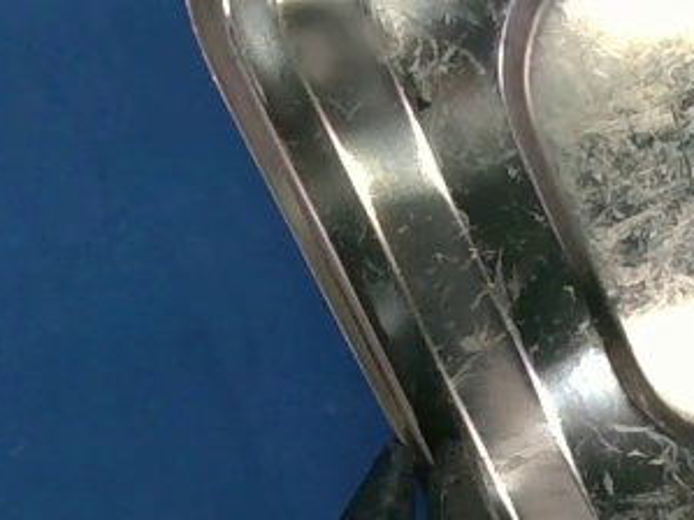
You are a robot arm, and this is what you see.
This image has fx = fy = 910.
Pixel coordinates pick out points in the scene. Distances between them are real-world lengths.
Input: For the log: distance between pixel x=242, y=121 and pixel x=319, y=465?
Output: Best guess: 6.2 cm.
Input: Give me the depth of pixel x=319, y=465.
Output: Around 16.3 cm.
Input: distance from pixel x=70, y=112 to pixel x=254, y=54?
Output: Close to 3.5 cm.
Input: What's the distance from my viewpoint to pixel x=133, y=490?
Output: 17.1 cm from the camera.
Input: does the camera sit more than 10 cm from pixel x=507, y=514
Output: Yep
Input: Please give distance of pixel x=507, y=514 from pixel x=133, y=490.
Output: Just about 6.9 cm.
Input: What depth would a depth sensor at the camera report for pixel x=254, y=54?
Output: The camera is 14.3 cm from pixel x=254, y=54.
